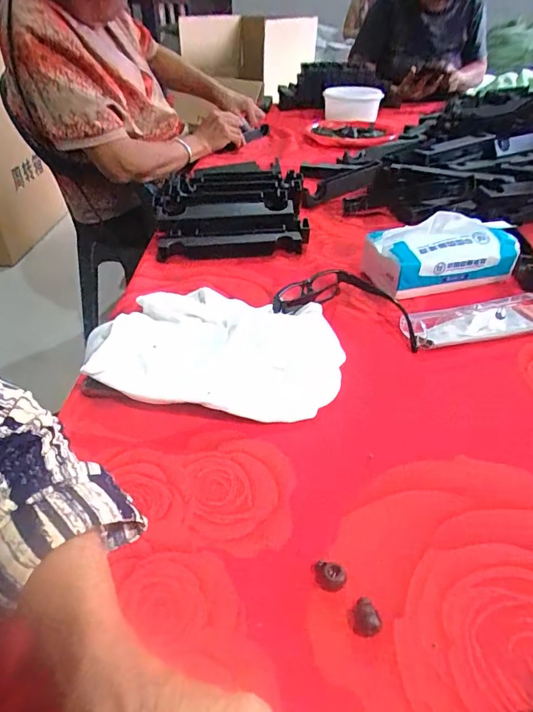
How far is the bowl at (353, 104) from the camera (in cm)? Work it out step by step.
Opposite edges: (323, 95), (383, 97)
Real size ≈ 16.0 cm
Apparent size = √((383 − 323)² + (97 − 95)²) = 60 px
Focal length ≈ 450 px
Distance from the camera = focal length × real size / apparent size = 450 × 16.0 / 60 = 120.0 cm
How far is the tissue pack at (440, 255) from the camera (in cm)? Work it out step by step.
Opposite edges: (360, 267), (517, 238)
Real size ≈ 19.2 cm
Apparent size = √((517 − 360)² + (267 − 238)²) = 160 px
Distance from the camera = focal length × real size / apparent size = 450 × 19.2 / 160 = 54.0 cm
